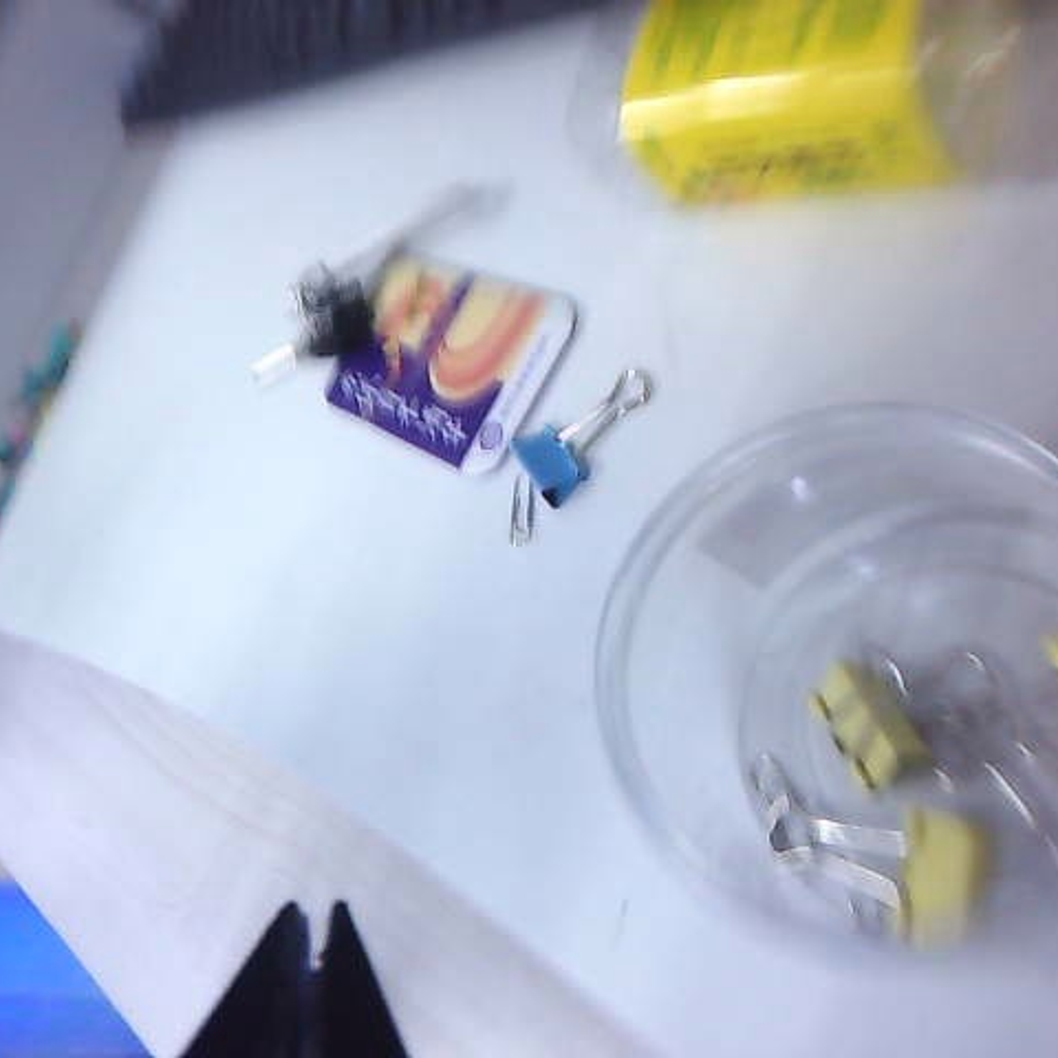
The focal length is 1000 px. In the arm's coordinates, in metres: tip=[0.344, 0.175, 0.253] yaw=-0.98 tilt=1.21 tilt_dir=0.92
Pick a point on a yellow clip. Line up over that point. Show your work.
Yellow clip: pixel (880, 743)
Going straight down, the gripper lands at: (919, 1043)
Error right in the picture ≈ 0.009 m (measured in the arm's xy plane; from this camera angle, the point appears left of the landing spot)
Error up in the picture ≈ 0.058 m
Picture right, in the arm's axes = (cos(yaw), sin(yaw)) = (cos(-0.98), sin(-0.98)) = (0.557, -0.830)
Picture up, in the arm's axes = (-sin(yaw), cos(yaw)) = (0.830, 0.557)
Move = error right * picture right + error up * picture up = 0.009 * (0.557, -0.830) + 0.058 * (0.830, 0.557) = (0.053, 0.025) m
Target = tip + move = (0.344, 0.175) + (0.053, 0.025) = (0.397, 0.200) m
Distance to move = sqrt(0.053^2 + 0.025^2) = 0.059 m
Lined up before the move (within 0.02 m)? 0.059 >= 0.02, so no
